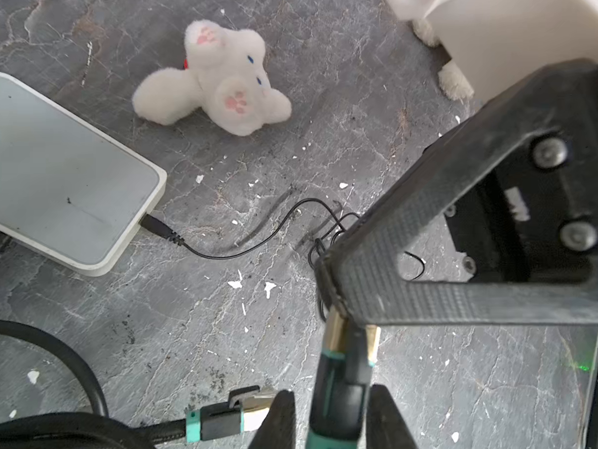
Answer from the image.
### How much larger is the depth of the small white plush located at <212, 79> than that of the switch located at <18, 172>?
about 0.043 m

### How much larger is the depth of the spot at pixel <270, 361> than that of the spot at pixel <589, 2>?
about 0.146 m

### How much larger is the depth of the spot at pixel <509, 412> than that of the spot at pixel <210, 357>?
about 0.086 m

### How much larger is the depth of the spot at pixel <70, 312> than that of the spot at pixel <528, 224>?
about 0.113 m

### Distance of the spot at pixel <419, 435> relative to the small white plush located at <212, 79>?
about 0.299 m

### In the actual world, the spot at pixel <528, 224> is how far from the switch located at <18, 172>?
about 0.237 m

